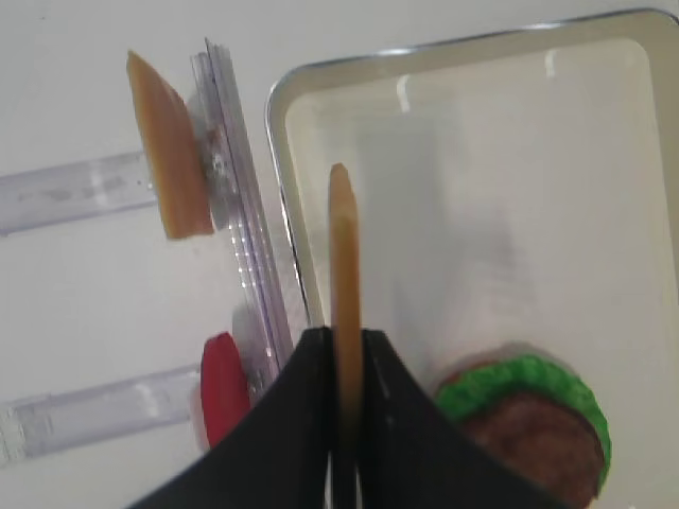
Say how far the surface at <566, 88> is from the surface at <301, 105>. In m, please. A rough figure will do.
approximately 0.17 m
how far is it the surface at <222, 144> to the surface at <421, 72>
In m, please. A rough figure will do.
approximately 0.13 m
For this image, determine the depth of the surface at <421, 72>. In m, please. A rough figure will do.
approximately 0.32 m
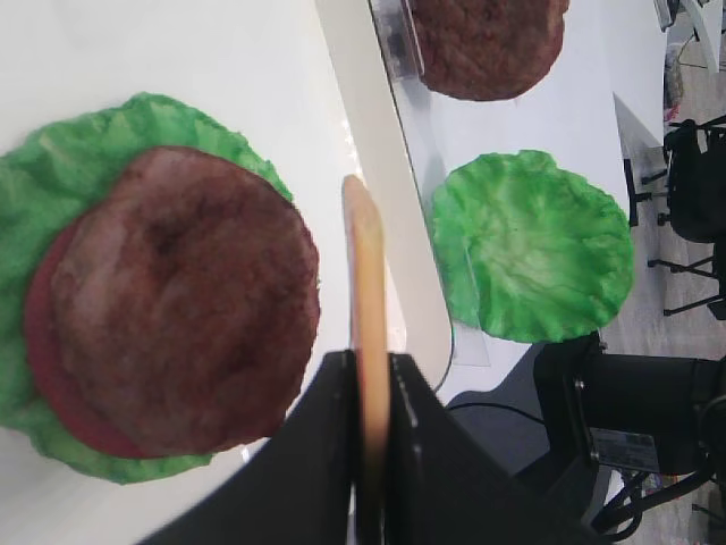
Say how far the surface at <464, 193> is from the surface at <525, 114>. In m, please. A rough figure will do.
approximately 0.17 m
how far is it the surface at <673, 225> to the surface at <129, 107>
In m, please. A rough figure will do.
approximately 3.00 m
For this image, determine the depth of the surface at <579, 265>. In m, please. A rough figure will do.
approximately 0.30 m
